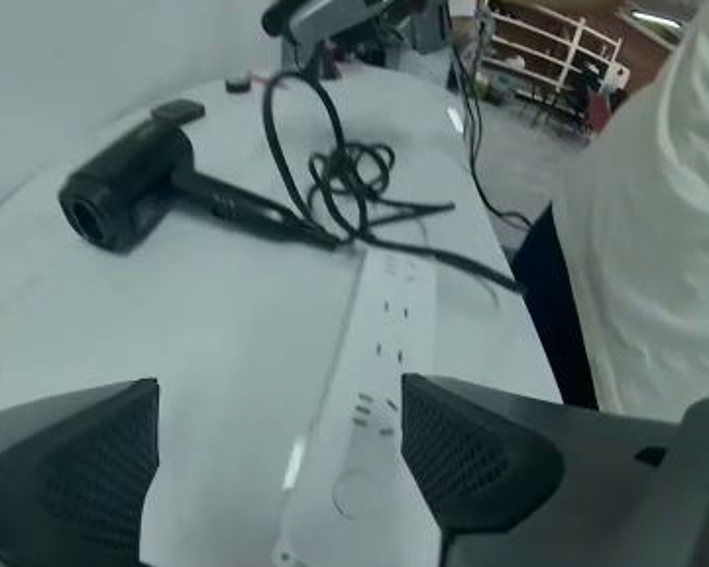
[request] Tell me how much more distant point [458, 316] is than the strip at [372, 414].
[reply] 80 mm
[request] Is the distance from the camera to point [488, 95] greater than the distance to point [507, 314]? Write 1 for yes and 0 for no.
[reply] 1
[request] Identify the one closer to the camera: point [323, 120] or point [319, 375].
[reply] point [319, 375]
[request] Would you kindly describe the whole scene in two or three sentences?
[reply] A black hair dryer with a tangled dark cord lies on a glossy white table beside a long white power strip, with the dark fingers of a gripper in the foreground. Another dark and grey device stands at the far end of the table, and someone in a pale top is at the right. In the background there is a room with pale shelving and assorted items on the floor.
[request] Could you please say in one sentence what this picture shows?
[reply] A gripper's two dark, textured fingers reach over a white table holding a black hair dryer with its cord and a white power strip.
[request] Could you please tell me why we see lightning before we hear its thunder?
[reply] Light travels through air much faster than sound does.
